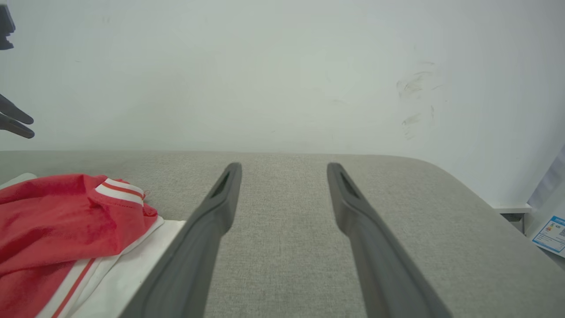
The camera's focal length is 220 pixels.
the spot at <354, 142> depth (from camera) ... 60.3 centimetres
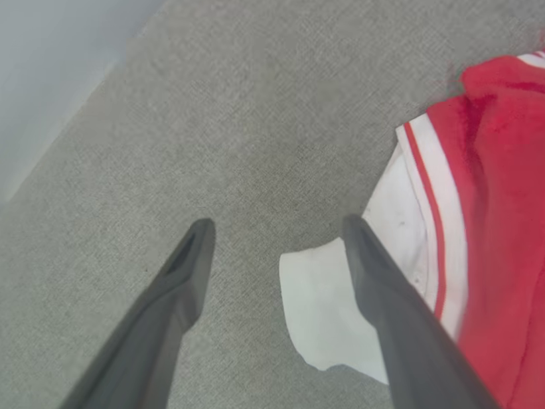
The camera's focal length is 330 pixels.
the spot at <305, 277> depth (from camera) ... 18.2 centimetres
